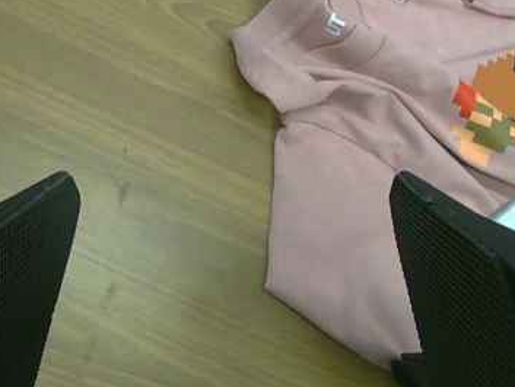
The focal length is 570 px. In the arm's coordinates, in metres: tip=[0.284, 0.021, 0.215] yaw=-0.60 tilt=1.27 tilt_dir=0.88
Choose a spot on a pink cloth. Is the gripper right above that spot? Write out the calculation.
Pink cloth: pixel (431, 41)
Where the gripper would land: (151, 274)
Offset right in the picture ≈ 0.196 m
Offset up in the picture ≈ 0.173 m
Picture right, in the arm's axes = (cos(yaw), sin(yaw)) = (cos(-0.60), sin(-0.60)) = (0.825, -0.565)
Picture up, in the arm's axes = (-sin(yaw), cos(yaw)) = (0.565, 0.825)
Move = offset right × picture right + offset up × picture up = 0.196 × (0.825, -0.565) + 0.173 × (0.565, 0.825) = (0.259, 0.032) m
Target = tip + move = (0.284, 0.021) + (0.259, 0.032) = (0.543, 0.053) m
Distance to move = √(0.259² + 0.032²) = 0.261 m
Lined up (within 0.02 m)? 0.261 ≥ 0.02, so no
